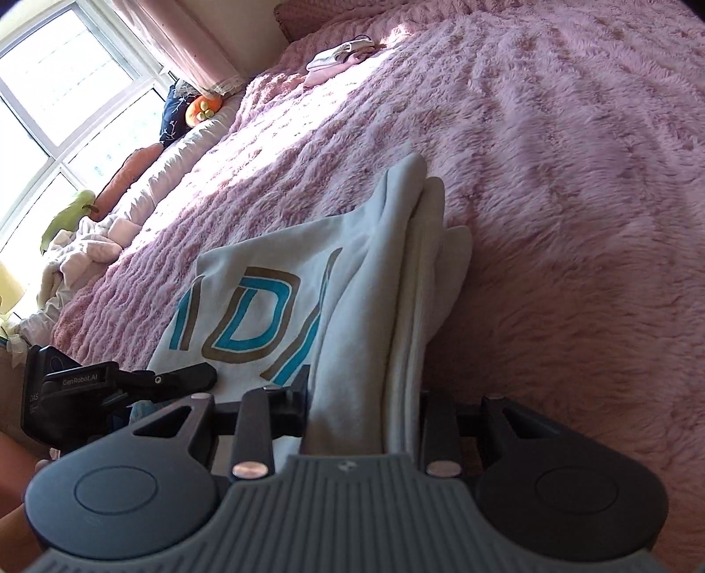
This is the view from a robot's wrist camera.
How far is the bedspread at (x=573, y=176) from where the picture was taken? Roughly 17.5 cm.
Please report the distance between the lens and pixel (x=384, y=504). Roughly 5.1 cm.
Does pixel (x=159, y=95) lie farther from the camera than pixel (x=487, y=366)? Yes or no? Yes.
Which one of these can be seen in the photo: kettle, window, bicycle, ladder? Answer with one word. Window
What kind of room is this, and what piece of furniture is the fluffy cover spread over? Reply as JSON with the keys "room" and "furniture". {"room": "bedroom", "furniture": "bed"}
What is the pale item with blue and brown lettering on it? It is a piece of soft fabric, apparently a garment.
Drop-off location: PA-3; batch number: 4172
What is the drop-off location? PA-3
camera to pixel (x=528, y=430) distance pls Roughly 7.1 cm.
